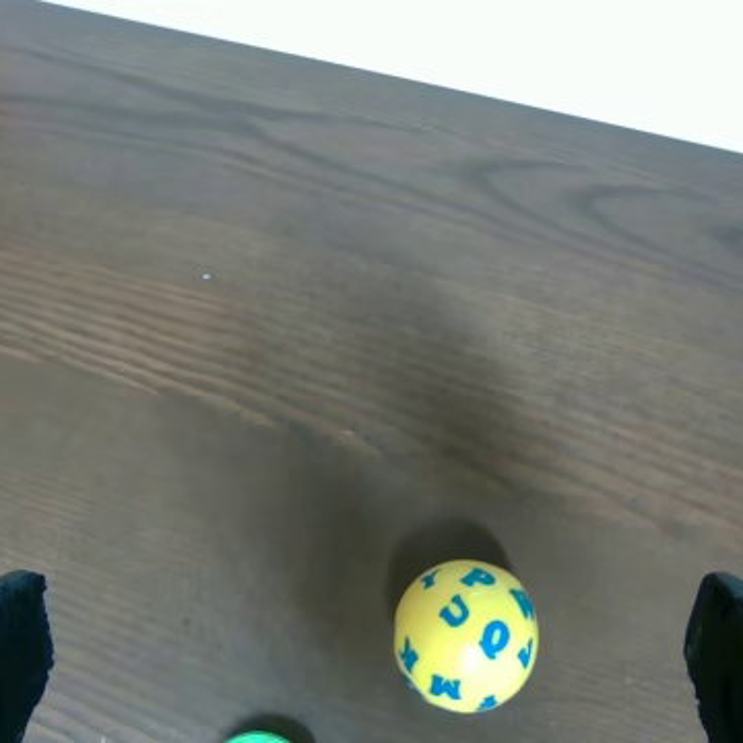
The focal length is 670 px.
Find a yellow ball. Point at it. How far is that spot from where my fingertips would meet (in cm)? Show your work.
Where the fingertips would meet: pixel (353, 610), depth ≈ 9.5 cm
Yellow ball: pixel (467, 620), depth ≈ 28.1 cm
Ahead = object depth − fingertip depth = 28.1 − 9.5 = 18.6 cm
Right of the fingertips ≈ 4.6 cm
Down from the fingertips ≈ 7.0 cm
Distance = √(ahead² + right² + down²) = √(18.6² + 4.6² + 7.0²) = 20.4 cm
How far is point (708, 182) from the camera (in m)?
0.53
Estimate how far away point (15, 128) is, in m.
0.52
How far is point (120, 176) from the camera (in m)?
0.50
